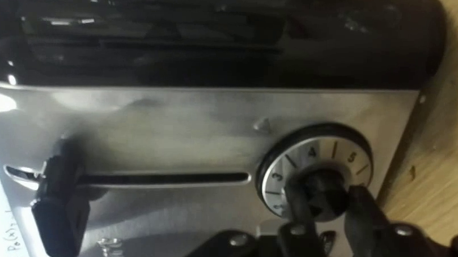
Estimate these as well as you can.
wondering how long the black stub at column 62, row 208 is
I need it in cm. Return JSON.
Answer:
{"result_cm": 3.4}
